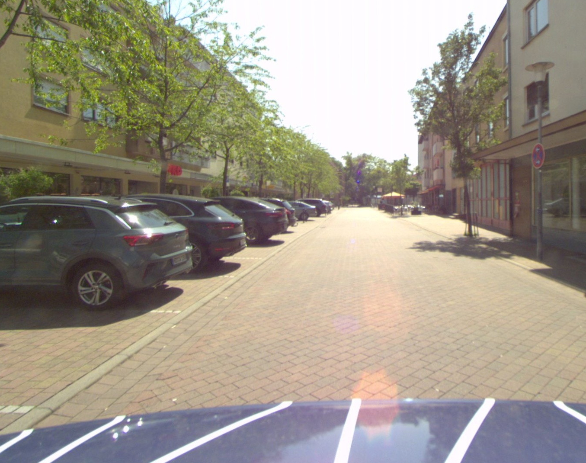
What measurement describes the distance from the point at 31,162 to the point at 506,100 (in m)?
19.9

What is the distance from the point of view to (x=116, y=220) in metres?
6.37

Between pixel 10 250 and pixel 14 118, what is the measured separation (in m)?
13.8

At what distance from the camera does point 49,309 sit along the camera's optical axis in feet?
22.2

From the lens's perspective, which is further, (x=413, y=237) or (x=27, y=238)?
(x=413, y=237)

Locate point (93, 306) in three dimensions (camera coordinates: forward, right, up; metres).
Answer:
(5.91, -2.57, -0.98)

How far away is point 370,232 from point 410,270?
9951 millimetres

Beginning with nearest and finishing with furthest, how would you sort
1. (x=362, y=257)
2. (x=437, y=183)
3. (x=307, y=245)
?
(x=362, y=257) → (x=307, y=245) → (x=437, y=183)

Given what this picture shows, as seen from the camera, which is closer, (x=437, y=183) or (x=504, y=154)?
(x=504, y=154)

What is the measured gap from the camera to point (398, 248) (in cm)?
1258

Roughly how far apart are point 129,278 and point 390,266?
5.73 meters

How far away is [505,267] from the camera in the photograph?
8.99 metres

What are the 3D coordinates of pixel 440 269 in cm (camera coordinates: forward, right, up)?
(881, 351, -89)

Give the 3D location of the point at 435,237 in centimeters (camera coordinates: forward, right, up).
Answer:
(1666, 645, -26)

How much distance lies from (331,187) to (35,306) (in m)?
64.6

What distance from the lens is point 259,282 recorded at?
28.2 ft

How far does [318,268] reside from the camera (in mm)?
9575

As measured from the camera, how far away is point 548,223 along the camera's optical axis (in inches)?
482

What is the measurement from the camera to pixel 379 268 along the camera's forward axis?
9.16 metres

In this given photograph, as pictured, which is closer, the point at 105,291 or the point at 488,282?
the point at 105,291

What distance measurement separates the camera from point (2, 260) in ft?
19.7

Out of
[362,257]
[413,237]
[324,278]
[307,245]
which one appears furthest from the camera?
[413,237]

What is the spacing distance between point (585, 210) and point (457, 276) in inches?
305
